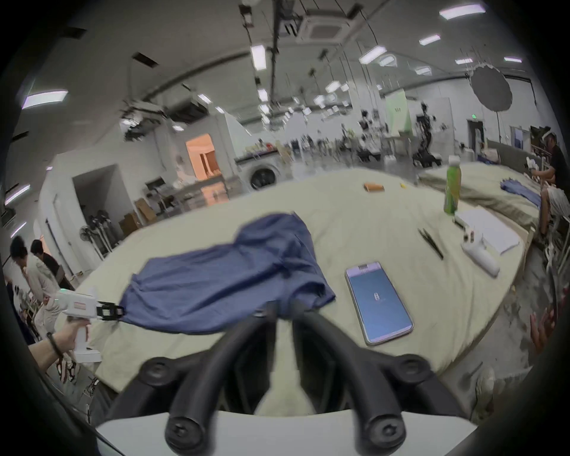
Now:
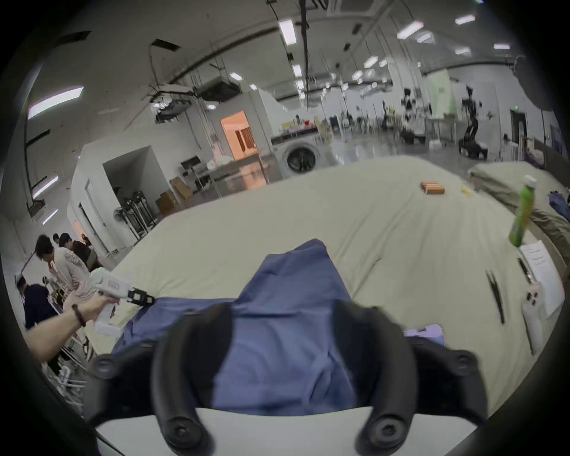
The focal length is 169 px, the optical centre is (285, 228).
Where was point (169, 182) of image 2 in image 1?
[133, 203]
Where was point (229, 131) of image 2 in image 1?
[193, 154]
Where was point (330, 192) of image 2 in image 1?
[286, 198]
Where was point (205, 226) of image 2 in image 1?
[177, 232]
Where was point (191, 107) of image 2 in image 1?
[159, 128]
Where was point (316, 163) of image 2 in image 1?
[276, 180]
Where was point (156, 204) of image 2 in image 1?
[120, 225]
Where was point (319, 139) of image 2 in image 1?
[281, 162]
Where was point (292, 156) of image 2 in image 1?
[254, 177]
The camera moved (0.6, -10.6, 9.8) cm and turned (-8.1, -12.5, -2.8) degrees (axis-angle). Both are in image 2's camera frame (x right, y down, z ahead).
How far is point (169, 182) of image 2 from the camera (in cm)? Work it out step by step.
Same point in image 1: (133, 203)
Lens distortion: too large to triangulate
Depth by eye: about 469.1 cm
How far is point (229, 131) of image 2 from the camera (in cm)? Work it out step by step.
Same point in image 1: (193, 154)
Lens distortion: too large to triangulate
Depth by eye: about 621.7 cm
